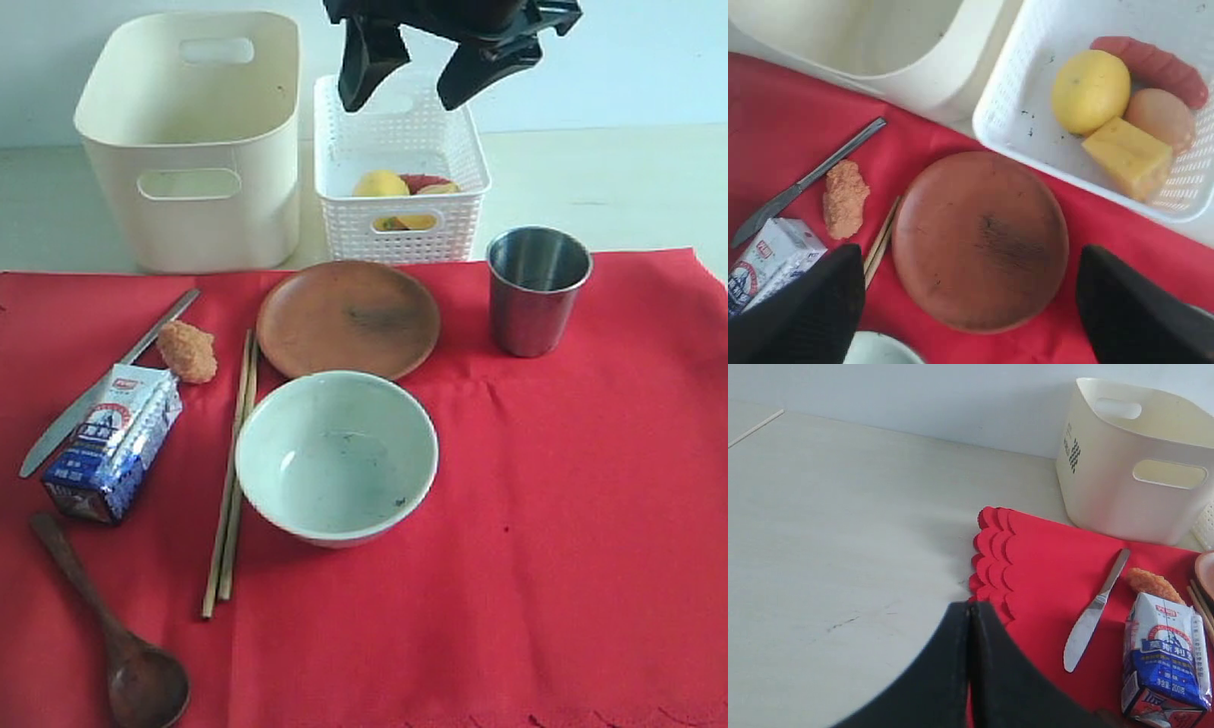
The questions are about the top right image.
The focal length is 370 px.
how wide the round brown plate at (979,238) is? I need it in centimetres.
14.9 cm

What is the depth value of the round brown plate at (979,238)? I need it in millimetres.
319 mm

